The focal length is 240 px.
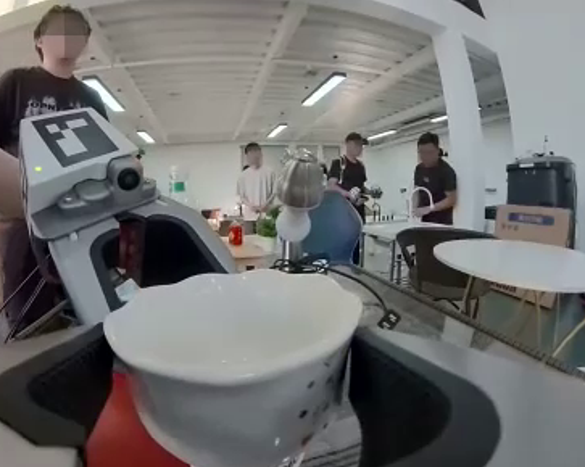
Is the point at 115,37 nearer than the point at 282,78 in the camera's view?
Yes

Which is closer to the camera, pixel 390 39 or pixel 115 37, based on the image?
pixel 115 37

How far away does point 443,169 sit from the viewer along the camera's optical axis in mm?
2109

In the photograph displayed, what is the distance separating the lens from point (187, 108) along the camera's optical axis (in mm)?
3952

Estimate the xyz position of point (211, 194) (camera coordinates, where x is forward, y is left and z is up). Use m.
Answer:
(5.344, 1.841, 0.912)

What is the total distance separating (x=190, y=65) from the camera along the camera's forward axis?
2570 millimetres

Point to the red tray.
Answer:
[142, 466]

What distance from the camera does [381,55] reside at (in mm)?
2829

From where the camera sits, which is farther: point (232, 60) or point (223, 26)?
point (232, 60)

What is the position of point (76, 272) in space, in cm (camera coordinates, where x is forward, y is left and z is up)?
(10.1, 11.7, -2.5)

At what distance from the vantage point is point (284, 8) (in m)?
1.804

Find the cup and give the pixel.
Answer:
(237,355)

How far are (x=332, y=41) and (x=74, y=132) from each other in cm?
328.8

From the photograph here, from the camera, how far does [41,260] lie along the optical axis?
11.2 cm

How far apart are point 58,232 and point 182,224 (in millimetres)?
87

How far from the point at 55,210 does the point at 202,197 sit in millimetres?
5613

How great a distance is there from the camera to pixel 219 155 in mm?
5338

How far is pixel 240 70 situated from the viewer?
114.87 inches

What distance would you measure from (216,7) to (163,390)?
8.860ft
